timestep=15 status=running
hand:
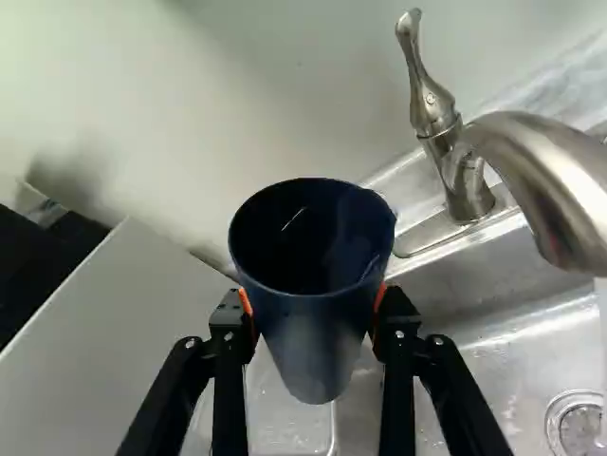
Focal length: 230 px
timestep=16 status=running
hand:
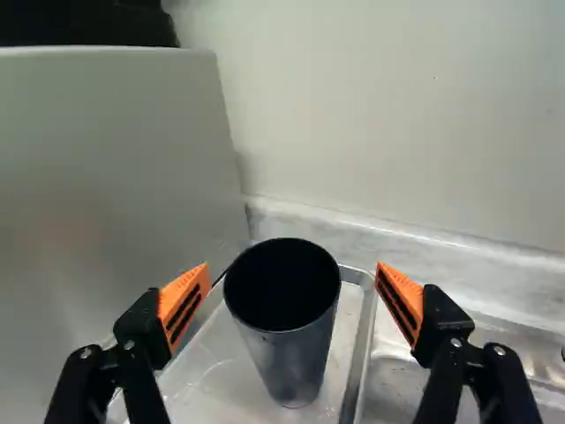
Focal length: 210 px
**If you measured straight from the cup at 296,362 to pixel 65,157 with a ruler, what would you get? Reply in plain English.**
Looks like 22.1 centimetres.

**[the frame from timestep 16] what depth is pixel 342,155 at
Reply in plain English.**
About 32.1 centimetres.

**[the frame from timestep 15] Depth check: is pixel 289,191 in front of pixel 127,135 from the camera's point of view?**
yes

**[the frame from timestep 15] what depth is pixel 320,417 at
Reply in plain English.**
29.7 centimetres from the camera.

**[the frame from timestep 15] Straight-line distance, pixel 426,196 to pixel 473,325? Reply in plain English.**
About 24.7 centimetres.

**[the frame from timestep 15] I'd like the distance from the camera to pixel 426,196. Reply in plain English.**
Roughly 40.8 centimetres.

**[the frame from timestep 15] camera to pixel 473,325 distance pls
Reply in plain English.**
It's about 40.5 centimetres away.

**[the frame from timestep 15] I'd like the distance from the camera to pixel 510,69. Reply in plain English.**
Roughly 31.0 centimetres from the viewpoint.

